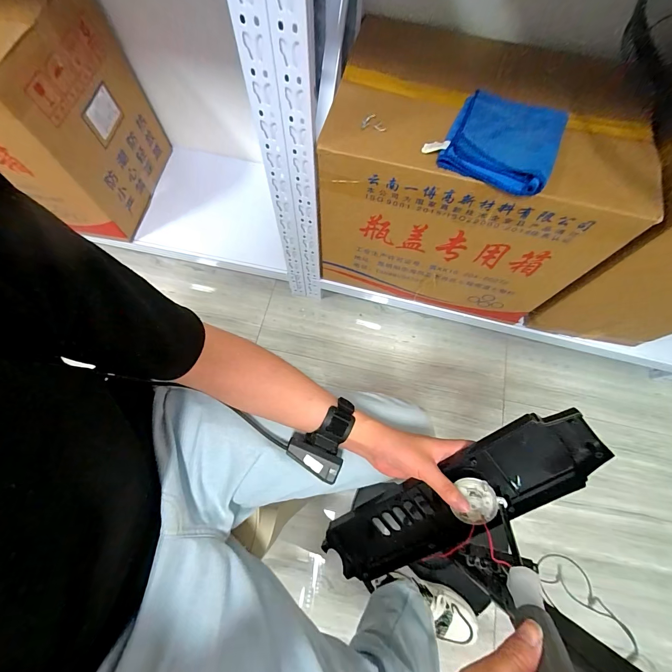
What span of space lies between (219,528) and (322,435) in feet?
0.601

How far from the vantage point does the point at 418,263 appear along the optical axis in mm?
787

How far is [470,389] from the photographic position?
1.043m

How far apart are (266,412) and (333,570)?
0.720m

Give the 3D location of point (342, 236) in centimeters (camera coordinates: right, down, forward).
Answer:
(1.4, -23.4, 77.1)

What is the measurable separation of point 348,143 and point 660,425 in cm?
126.0

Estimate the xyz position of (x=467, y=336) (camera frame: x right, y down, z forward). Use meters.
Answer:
(0.446, 0.003, 1.105)

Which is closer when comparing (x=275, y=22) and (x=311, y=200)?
(x=275, y=22)

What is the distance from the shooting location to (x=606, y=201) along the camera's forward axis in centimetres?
53.1

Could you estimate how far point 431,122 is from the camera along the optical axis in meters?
0.585

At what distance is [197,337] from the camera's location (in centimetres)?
35.9

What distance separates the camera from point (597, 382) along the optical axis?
3.445 ft

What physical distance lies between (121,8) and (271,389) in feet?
4.015

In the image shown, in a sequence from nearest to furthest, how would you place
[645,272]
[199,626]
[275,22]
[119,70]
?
[199,626] → [275,22] → [645,272] → [119,70]

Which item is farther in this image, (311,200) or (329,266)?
(329,266)

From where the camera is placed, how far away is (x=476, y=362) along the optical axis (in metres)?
1.080

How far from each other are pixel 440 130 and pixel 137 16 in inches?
37.75

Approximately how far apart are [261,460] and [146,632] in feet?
0.630

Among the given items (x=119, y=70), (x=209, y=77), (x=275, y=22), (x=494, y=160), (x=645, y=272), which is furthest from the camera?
(x=209, y=77)

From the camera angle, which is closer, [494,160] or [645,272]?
[494,160]

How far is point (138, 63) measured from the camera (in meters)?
1.023

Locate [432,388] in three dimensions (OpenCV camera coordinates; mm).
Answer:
(306, 168, 1034)

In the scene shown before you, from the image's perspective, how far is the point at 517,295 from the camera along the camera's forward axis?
82.4cm
